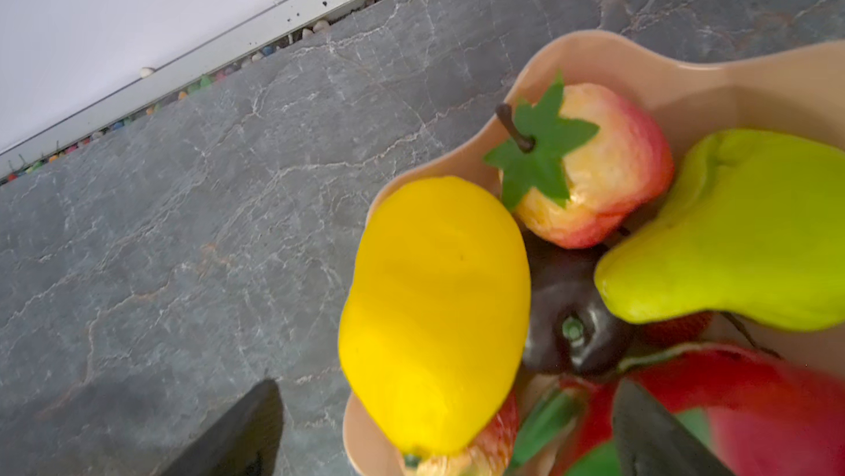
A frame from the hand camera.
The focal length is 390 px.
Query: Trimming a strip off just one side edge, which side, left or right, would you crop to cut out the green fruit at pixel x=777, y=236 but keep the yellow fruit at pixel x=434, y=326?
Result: right
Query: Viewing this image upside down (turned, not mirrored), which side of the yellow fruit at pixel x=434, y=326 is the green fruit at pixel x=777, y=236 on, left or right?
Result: left
